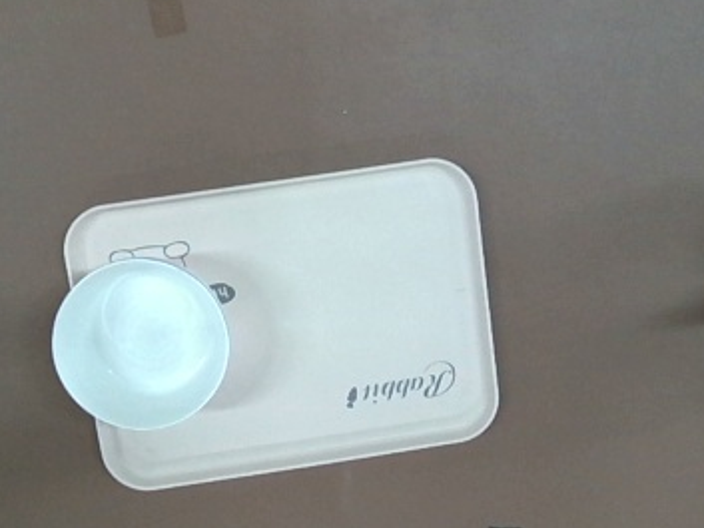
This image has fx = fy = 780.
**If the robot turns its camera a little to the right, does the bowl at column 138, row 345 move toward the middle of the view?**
no

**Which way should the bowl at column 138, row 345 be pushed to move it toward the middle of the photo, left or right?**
right

